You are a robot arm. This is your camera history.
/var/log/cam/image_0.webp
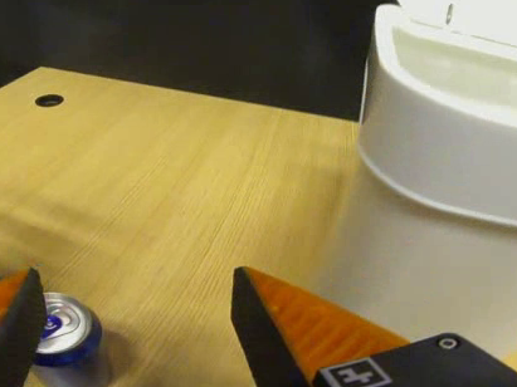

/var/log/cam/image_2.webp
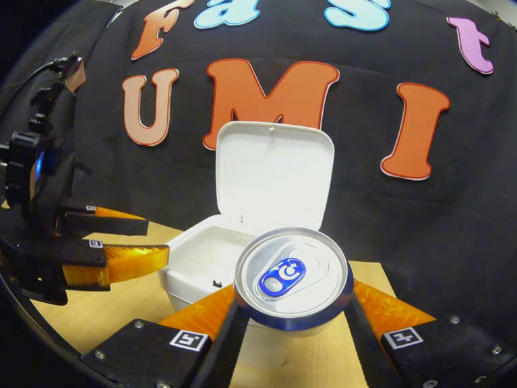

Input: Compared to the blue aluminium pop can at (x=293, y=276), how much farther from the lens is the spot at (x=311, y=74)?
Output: 0.334 meters
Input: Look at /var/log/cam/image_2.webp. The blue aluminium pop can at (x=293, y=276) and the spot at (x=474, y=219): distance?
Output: 0.746 meters
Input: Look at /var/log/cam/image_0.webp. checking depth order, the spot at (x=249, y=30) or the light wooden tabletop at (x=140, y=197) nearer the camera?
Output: the light wooden tabletop at (x=140, y=197)
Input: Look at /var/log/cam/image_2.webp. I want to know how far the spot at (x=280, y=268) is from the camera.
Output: 0.112 meters
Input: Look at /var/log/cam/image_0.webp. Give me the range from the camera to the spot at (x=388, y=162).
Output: 0.176 meters
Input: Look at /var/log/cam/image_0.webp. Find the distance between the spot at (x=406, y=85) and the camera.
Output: 0.151 meters
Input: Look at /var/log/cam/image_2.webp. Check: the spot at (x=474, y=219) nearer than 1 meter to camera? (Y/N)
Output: Y
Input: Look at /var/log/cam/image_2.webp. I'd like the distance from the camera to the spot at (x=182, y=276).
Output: 0.212 meters
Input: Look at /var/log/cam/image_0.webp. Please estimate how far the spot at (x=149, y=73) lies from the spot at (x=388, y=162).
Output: 0.612 meters
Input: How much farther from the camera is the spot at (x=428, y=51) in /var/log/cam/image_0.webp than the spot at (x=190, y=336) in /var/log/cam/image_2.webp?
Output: 0.202 meters
